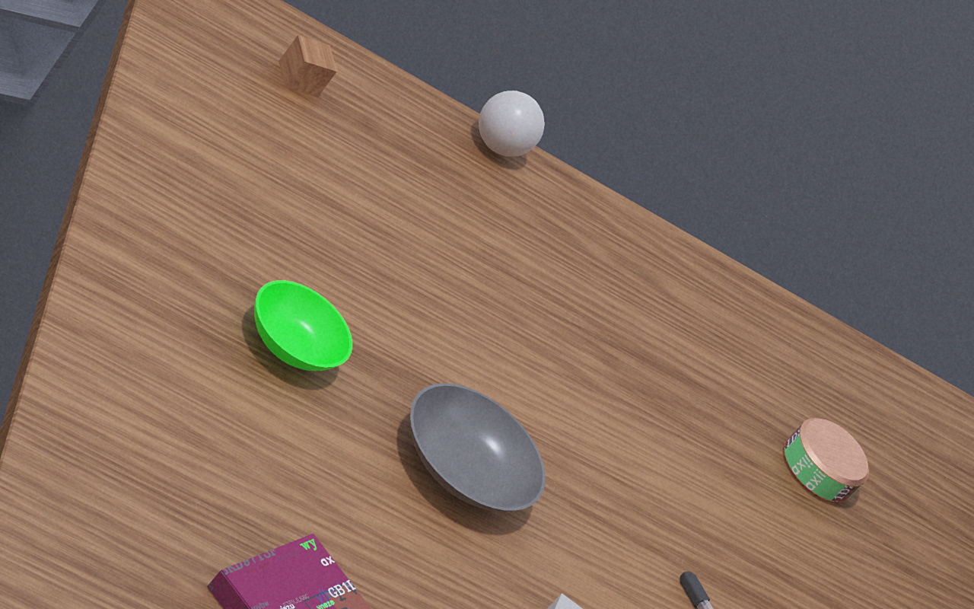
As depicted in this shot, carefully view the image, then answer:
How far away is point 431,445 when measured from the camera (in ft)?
9.255

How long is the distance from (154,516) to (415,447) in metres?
0.304

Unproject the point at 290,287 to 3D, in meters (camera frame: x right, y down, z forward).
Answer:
(-0.176, -0.015, 2.821)

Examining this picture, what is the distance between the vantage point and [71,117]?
4223 millimetres

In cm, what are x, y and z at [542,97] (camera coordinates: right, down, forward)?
(8.6, -32.4, 493.9)

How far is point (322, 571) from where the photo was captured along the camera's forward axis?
102.20 inches

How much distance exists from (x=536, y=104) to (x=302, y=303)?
1.516ft

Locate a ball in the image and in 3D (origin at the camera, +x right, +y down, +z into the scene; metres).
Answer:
(511,123), at (0.025, -0.182, 3.164)

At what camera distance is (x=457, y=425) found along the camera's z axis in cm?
285.9

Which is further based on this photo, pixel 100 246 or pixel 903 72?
pixel 903 72

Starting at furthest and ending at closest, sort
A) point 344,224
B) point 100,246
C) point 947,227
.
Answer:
point 947,227 > point 344,224 > point 100,246

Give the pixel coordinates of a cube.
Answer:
(307, 66)

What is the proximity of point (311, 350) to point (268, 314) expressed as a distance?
1.98 inches

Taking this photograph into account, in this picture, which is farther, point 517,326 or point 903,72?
point 903,72

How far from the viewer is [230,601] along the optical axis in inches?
99.51

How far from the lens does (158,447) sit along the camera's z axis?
103.10 inches

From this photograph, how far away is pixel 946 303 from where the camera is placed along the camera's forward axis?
5.233 m

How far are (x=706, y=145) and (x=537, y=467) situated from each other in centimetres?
233.6

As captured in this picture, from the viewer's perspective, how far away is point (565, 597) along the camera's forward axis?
274.2 centimetres
